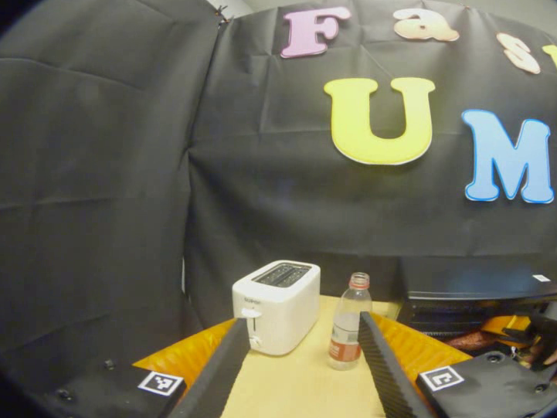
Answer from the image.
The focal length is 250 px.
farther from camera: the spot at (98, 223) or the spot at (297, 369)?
spot at (98, 223)
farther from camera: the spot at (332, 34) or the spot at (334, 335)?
spot at (332, 34)
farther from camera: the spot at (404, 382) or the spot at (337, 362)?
spot at (337, 362)
